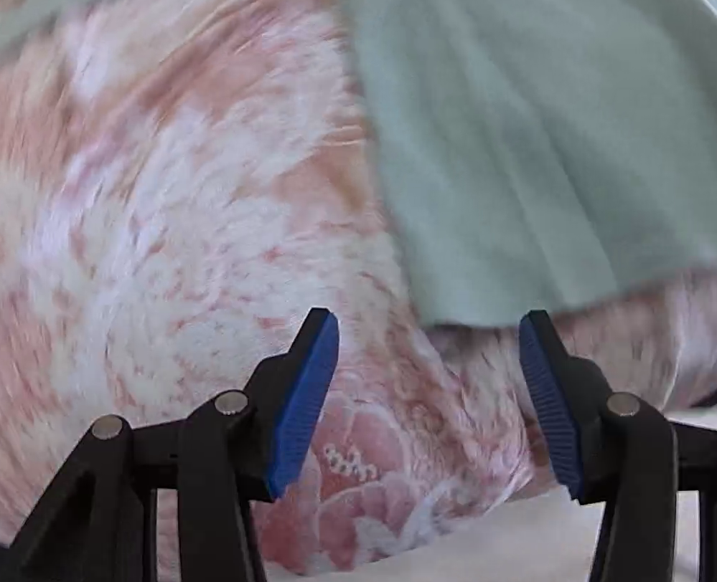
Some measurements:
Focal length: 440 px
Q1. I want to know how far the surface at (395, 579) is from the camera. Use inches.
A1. That's 21.3 in.

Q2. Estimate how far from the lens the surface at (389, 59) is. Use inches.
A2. It's roughly 7.6 in from the lens.

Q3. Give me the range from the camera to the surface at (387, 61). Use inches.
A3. The surface at (387, 61) sits about 7.6 in away.

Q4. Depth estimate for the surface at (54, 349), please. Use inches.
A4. Roughly 5.4 in from the viewpoint.

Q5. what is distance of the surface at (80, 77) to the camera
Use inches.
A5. Estimated at 7.1 in.

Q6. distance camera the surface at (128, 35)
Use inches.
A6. Roughly 7.7 in from the viewpoint.

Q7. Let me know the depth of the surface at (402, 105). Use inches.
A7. It's roughly 7.1 in from the lens.

